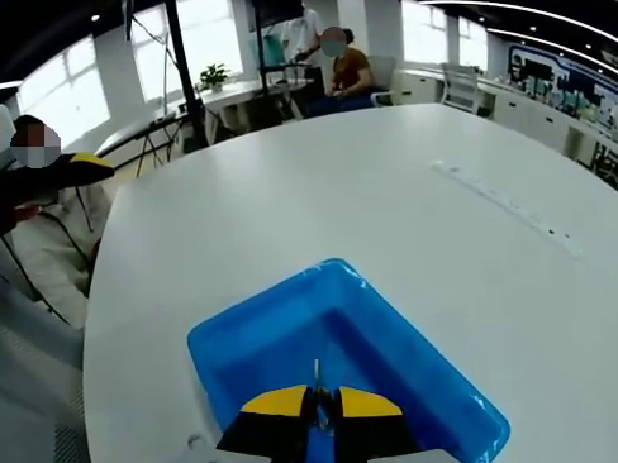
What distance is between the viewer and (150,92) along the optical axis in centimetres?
300.9

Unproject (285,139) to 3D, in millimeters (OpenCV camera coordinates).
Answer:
(-56, -217, 604)

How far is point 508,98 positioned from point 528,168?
2099 millimetres

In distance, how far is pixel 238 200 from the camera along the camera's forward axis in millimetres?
391

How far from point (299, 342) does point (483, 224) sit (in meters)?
0.267

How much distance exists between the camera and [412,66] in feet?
12.848

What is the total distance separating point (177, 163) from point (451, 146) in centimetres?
64.1

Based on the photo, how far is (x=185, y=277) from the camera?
0.885 feet

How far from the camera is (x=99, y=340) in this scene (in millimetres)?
206

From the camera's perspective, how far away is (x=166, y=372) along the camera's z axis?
180 mm

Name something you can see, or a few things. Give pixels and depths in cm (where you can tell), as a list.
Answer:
- container (293, 320): 19.3 cm
- tweezers (317, 375)

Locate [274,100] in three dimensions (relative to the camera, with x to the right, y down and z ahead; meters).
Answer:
(-0.324, -1.205, 2.230)

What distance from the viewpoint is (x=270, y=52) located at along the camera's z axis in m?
1.498

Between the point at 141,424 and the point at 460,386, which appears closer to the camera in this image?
the point at 460,386

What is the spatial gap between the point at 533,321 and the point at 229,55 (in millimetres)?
4410

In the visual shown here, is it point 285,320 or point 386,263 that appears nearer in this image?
point 285,320

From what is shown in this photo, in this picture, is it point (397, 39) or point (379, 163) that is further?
point (397, 39)

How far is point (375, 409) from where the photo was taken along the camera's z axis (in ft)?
0.246
